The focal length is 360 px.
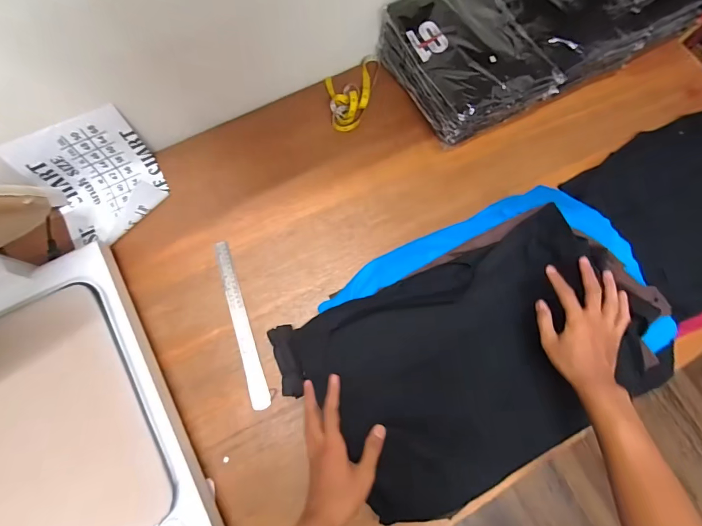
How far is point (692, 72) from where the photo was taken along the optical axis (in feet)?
2.692

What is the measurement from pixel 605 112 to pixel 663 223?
295 millimetres

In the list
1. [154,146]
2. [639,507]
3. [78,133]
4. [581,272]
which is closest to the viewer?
[639,507]

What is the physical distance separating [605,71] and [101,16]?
102.1 centimetres

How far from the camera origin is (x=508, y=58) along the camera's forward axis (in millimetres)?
702

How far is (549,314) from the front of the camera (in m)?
0.554

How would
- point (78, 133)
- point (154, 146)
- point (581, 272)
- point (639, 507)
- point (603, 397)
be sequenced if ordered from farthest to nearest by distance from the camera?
point (154, 146) > point (78, 133) > point (581, 272) > point (603, 397) > point (639, 507)

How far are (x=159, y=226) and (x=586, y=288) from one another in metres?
0.773

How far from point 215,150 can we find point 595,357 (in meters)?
0.770

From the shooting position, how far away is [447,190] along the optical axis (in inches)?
29.85

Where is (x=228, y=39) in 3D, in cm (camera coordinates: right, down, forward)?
(-22.7, -41.6, 67.4)

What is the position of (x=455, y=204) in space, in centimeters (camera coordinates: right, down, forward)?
(21.6, -12.1, 74.9)

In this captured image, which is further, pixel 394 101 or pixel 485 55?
pixel 394 101

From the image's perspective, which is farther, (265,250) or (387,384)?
(265,250)

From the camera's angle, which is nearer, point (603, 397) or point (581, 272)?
point (603, 397)

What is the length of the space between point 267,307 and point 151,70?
1.540 ft

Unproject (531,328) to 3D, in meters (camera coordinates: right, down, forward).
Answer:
(0.301, 0.110, 0.606)

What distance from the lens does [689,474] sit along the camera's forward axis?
141.7 centimetres

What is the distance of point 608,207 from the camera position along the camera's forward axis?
2.450 ft

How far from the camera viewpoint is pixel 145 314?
68.2 cm

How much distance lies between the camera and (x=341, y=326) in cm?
56.2

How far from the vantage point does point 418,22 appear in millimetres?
736

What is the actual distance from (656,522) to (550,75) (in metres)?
0.737
